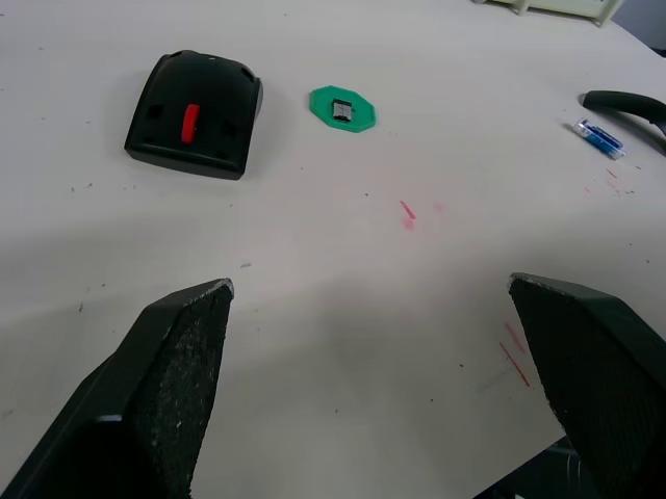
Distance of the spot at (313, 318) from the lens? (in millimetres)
165
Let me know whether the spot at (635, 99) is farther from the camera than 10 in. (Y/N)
Y
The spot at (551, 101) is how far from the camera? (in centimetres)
39.1
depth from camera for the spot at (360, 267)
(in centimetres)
18.8
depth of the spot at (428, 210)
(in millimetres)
229
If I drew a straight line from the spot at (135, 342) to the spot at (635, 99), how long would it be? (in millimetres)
499
